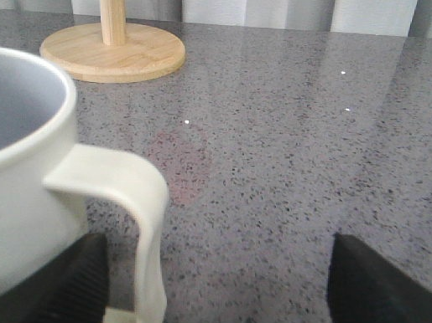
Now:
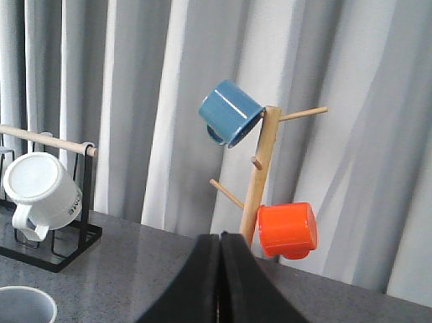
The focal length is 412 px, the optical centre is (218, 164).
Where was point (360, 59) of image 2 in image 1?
out of view
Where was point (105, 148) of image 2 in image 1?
out of view
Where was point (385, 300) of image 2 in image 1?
[332, 37]
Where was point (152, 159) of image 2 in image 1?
out of view
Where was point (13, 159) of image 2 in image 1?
out of view
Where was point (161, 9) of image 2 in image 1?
out of view
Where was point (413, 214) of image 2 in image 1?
out of view
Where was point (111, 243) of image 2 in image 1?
out of view
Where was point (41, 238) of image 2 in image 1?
out of view
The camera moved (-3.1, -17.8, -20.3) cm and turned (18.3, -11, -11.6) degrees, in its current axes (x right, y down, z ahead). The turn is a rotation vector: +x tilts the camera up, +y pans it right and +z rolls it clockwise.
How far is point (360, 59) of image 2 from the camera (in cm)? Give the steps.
In image 1: out of view, so can't triangulate
Estimated depth ≈ 59.7 cm
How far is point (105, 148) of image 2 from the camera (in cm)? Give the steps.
In image 1: out of view, so can't triangulate
Estimated depth ≈ 76.3 cm
